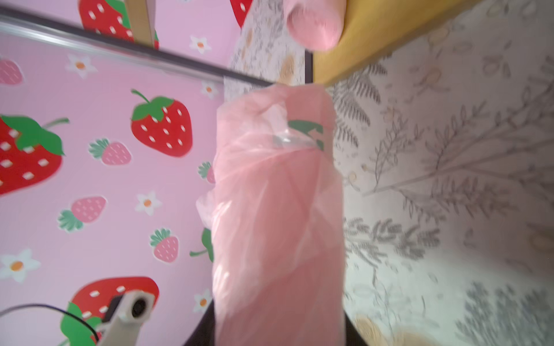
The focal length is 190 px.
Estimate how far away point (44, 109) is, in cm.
47.9
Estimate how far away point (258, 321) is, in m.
0.060
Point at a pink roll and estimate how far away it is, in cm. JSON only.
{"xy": [314, 17], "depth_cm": 16.9}
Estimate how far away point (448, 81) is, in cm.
11.8
